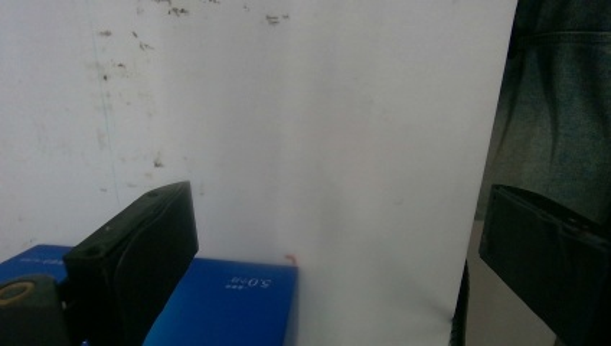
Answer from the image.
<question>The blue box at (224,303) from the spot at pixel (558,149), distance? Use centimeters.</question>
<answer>35.8cm.</answer>
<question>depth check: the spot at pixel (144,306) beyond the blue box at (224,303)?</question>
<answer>No.</answer>
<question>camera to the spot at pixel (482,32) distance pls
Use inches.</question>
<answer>8.3in.</answer>
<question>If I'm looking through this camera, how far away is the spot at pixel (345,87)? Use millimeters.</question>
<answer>227mm.</answer>
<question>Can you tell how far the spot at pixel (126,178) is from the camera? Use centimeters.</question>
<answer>26.2cm.</answer>
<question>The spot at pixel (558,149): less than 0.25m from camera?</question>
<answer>No.</answer>
